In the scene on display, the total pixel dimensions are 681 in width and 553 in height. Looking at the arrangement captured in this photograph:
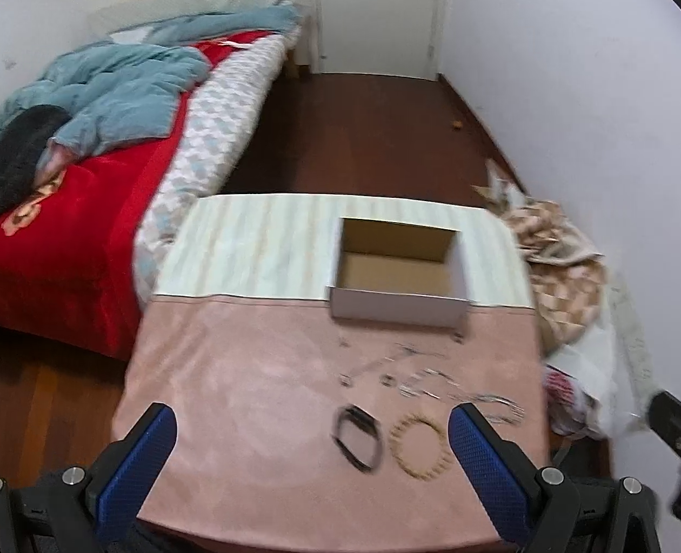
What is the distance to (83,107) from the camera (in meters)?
0.70

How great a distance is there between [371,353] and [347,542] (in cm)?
23.4

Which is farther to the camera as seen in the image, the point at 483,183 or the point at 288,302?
the point at 483,183

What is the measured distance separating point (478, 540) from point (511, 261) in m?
0.43

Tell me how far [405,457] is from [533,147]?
1335 millimetres

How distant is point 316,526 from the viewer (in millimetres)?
284

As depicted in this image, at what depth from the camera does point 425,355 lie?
0.41m

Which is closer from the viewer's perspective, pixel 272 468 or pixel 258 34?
pixel 272 468

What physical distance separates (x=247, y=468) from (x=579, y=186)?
1209 millimetres

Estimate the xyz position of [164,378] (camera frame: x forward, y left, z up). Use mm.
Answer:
(374, 229, -130)

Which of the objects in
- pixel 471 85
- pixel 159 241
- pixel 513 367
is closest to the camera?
pixel 513 367

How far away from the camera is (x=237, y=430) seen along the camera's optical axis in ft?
1.13

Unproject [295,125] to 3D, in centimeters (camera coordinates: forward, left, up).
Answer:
(160.7, 21.7, 80.0)

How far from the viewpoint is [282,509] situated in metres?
0.29

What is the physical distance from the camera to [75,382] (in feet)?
2.44

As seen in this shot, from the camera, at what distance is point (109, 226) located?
0.46m

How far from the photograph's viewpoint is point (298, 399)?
374 millimetres

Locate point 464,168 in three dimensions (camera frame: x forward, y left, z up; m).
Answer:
(1.449, -0.594, 0.521)

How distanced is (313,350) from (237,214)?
0.939ft

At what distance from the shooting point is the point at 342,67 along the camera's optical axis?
2.10m

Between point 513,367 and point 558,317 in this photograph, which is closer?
point 513,367

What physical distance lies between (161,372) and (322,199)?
0.39m

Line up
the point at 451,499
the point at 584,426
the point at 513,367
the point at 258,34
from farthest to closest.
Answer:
the point at 258,34 > the point at 584,426 > the point at 513,367 > the point at 451,499
